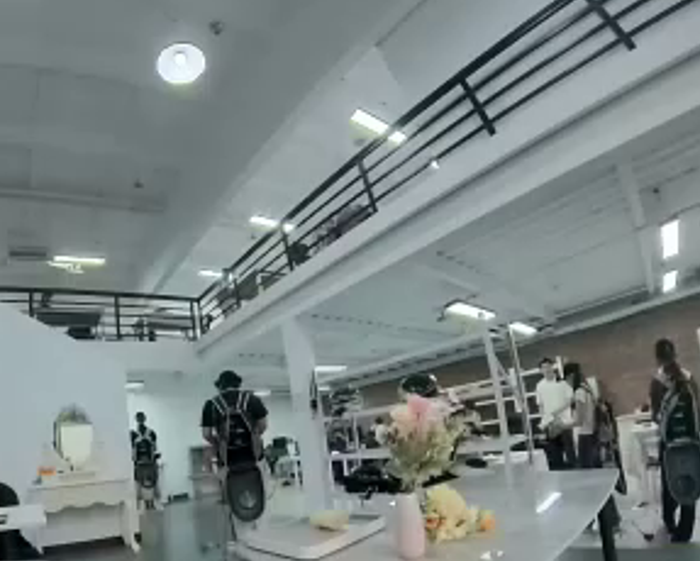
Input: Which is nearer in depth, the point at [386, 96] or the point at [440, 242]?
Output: The point at [440, 242]
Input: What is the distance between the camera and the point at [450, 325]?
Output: 5.15 m
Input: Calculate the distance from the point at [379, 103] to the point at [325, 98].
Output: 0.60 m
